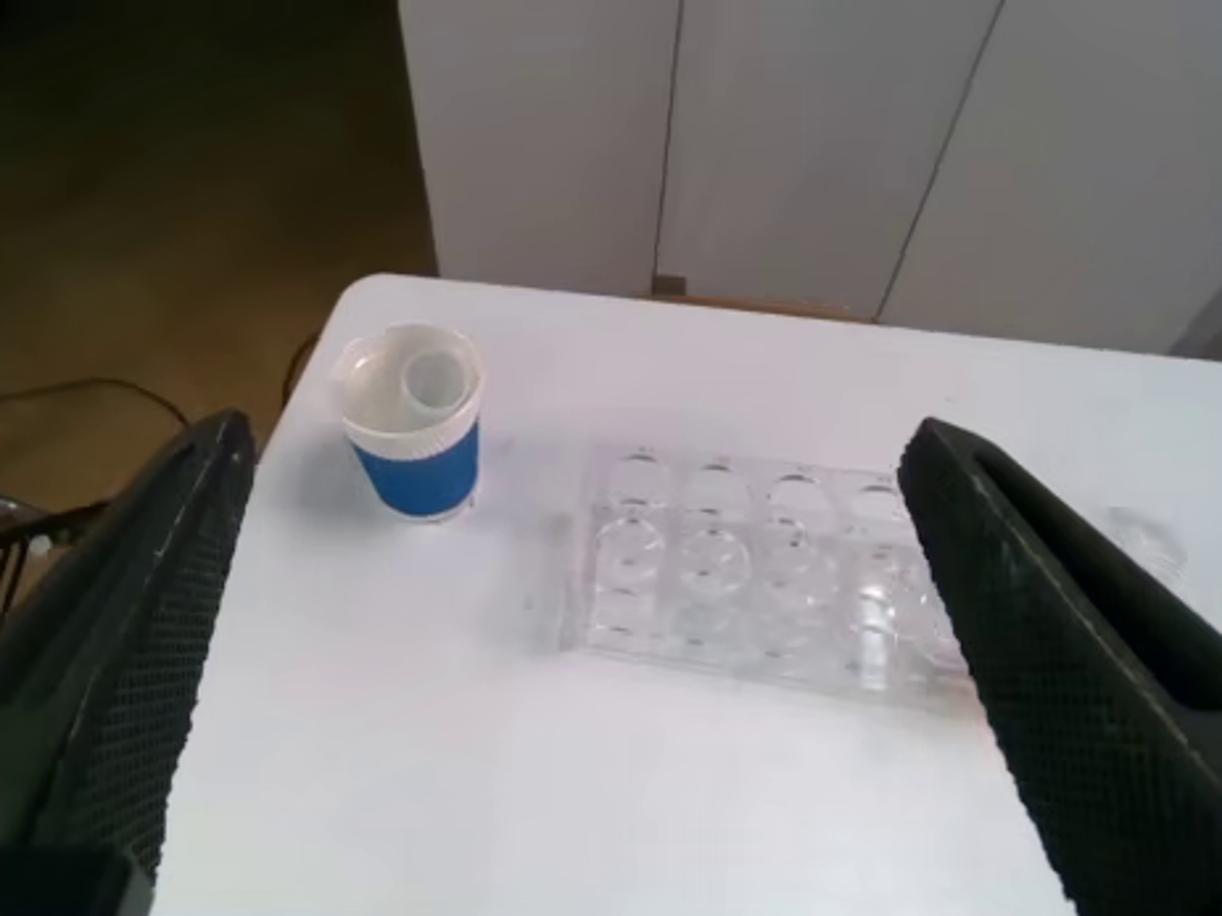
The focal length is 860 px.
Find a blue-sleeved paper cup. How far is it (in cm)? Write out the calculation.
Location: (410, 370)
Edges: (409, 326), (409, 516)
Apparent size = 516 - 326 = 190 px
Real size ~ 10.2 cm
Depth = focal length * real size / apparent size = 860 * 10.2 / 190 = 46.2 cm
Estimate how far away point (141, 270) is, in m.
1.818
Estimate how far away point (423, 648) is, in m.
0.438
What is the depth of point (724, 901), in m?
0.360
